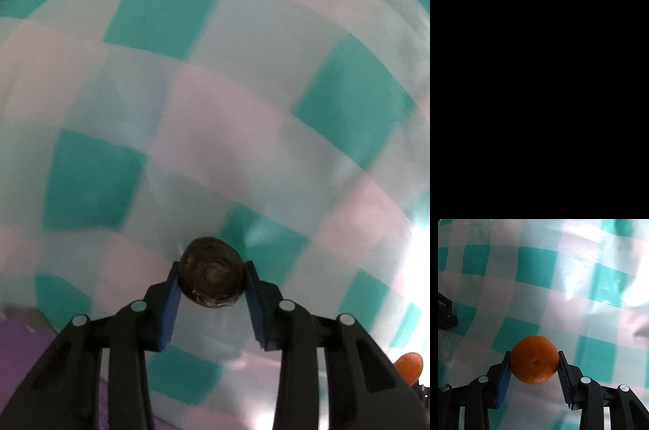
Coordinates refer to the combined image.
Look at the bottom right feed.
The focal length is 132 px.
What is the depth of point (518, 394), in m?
0.14
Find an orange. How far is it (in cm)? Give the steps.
Position in the image: (534, 359)
Endpoints: (509, 360), (559, 360)
Size in the image = 559 - 509 = 50 px
True size ≈ 4.2 cm
Depth = focal length · true size / size in the image = 132 · 4.2 / 50 = 11.1 cm
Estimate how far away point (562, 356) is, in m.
0.11
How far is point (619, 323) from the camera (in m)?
0.17
